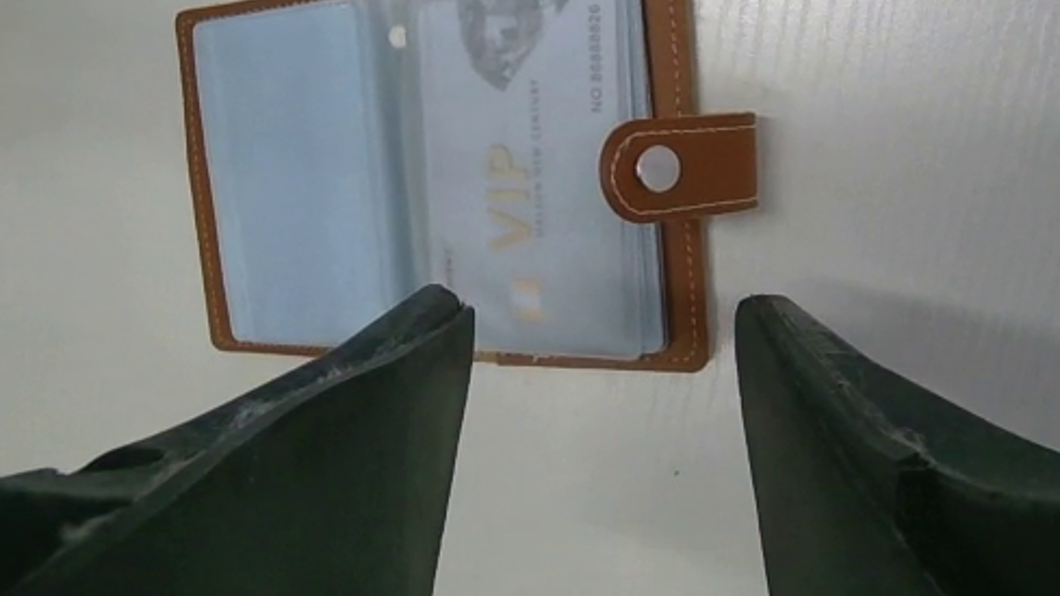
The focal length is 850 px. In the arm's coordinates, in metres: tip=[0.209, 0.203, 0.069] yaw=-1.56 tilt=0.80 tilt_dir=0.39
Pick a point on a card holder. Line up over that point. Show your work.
Card holder: at (703, 152)
Spot straight below the gripper: (694, 246)
Error right in the picture ≈ 0.007 m
Error up in the picture ≈ 0.024 m
Picture right, in the arm's axes = (cos(yaw), sin(yaw)) = (cos(-1.56), sin(-1.56)) = (0.011, -1.000)
Picture up, in the arm's axes = (-sin(yaw), cos(yaw)) = (1.000, 0.011)
Move = error right × picture right + error up × picture up = 0.007 × (0.011, -1.000) + 0.024 × (1.000, 0.011) = (0.024, -0.007) m
Goal = tip + move = (0.209, 0.203) + (0.024, -0.007) = (0.233, 0.196) m
Length of the move = √(0.024² + (-0.007)²) = 0.025 m
Lined up before the move (within 0.02 m)? 0.025 ≥ 0.02, so no
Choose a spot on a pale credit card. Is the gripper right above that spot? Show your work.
Pale credit card: at (525, 59)
Spot straight below the gripper: (694, 246)
Error right in the picture ≈ -0.045 m
Error up in the picture ≈ 0.044 m
Picture right, in the arm's axes = (cos(yaw), sin(yaw)) = (cos(-1.56), sin(-1.56)) = (0.011, -1.000)
Picture up, in the arm's axes = (-sin(yaw), cos(yaw)) = (1.000, 0.011)
Move = error right × picture right + error up × picture up = -0.045 × (0.011, -1.000) + 0.044 × (1.000, 0.011) = (0.044, 0.045) m
Goal = tip + move = (0.209, 0.203) + (0.044, 0.045) = (0.253, 0.248) m
Length of the move = √(0.044² + 0.045²) = 0.063 m
Lined up (within 0.02 m)? 0.063 ≥ 0.02, so no
